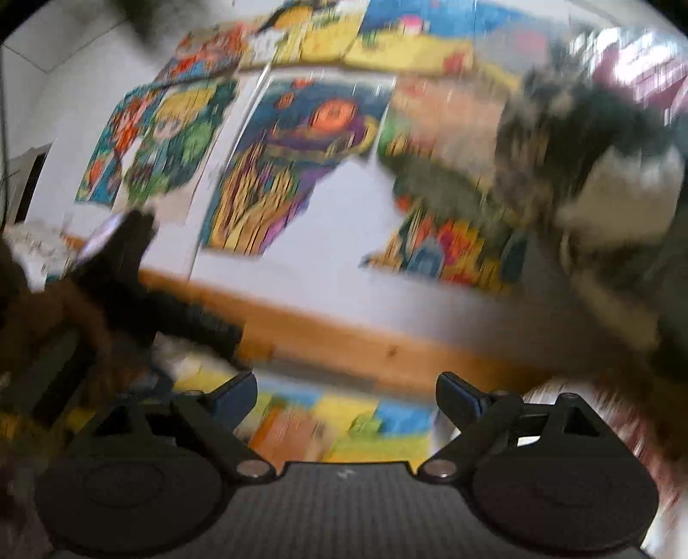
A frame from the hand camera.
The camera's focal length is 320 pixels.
the spot at pixel x=570, y=160 depth estimate: 184 millimetres
the spot at pixel x=116, y=95 depth estimate: 665 millimetres
the spot at pixel x=544, y=70 depth estimate: 184 millimetres
the spot at pixel x=286, y=52 depth estimate: 529 millimetres
the spot at pixel x=483, y=219 depth estimate: 447 millimetres
the spot at pixel x=121, y=283 depth estimate: 192 millimetres
range to the spot at pixel x=499, y=314: 431 millimetres
the spot at pixel x=570, y=160 / the spot at pixel x=483, y=219 distance: 266 millimetres
